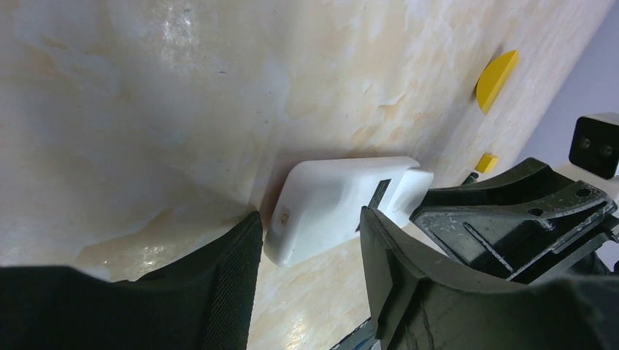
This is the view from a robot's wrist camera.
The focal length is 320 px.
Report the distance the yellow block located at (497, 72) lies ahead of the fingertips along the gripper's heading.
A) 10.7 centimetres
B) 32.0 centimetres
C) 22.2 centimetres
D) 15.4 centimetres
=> D) 15.4 centimetres
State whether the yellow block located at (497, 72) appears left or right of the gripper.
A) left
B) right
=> B) right
